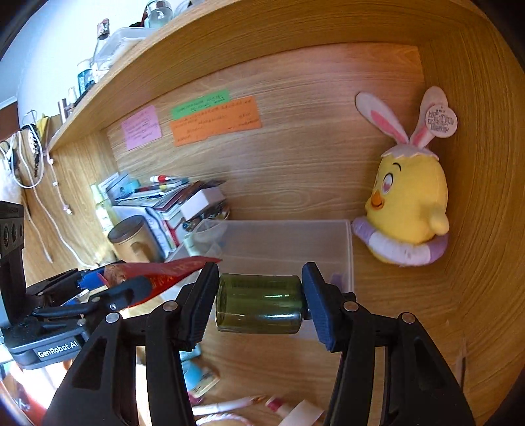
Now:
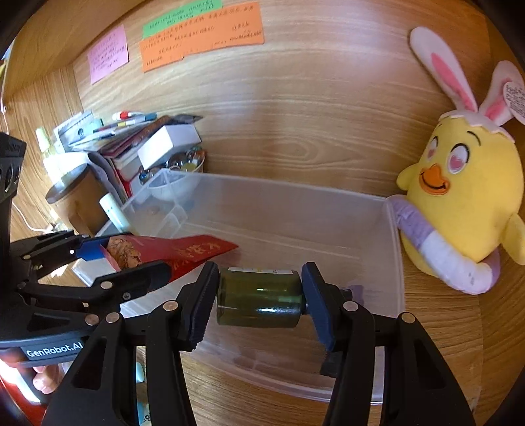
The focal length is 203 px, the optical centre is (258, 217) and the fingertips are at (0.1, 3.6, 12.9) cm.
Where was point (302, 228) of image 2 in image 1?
[301, 249]
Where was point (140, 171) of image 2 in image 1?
[182, 221]
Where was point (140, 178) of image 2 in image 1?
[183, 226]
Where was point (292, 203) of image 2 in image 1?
[291, 233]
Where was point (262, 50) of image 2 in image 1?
[261, 132]
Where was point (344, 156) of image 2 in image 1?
[325, 197]
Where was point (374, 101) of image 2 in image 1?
[339, 155]
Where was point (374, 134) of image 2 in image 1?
[344, 178]
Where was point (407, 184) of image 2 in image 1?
[367, 208]
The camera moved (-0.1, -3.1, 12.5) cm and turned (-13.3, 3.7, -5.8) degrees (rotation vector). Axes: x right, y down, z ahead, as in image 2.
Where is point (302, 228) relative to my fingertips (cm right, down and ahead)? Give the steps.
Match in image 1: (301, 249)
Lens distortion: too large to triangulate
Depth by eye ≈ 21.6 cm
Right of the camera = (x − centre x) × depth / focal length = (302 − 258) × 21.6 / 203 = 4.7 cm
Down from the camera = (y − centre y) × depth / focal length = (228 − 217) × 21.6 / 203 = 1.2 cm
Offset = (right, down, depth) − fingertips = (4.7, 1.2, 21.6) − (0.1, 3.6, 12.9) = (4.6, -2.4, 8.7) cm
Would the fingertips close on that exact spot? no
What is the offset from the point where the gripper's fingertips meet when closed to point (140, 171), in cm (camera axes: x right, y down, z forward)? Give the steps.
Match in image 1: (182, 221)
Lens distortion: too large to triangulate
Depth by eye ≈ 28.0 cm
Right of the camera ≈ -19.0 cm
Down from the camera ≈ -7.3 cm
Offset = (right, down, depth) − fingertips = (-19.0, -7.3, 28.0) − (0.1, 3.6, 12.9) = (-19.1, -10.9, 15.1) cm
Would the fingertips close on that exact spot? no
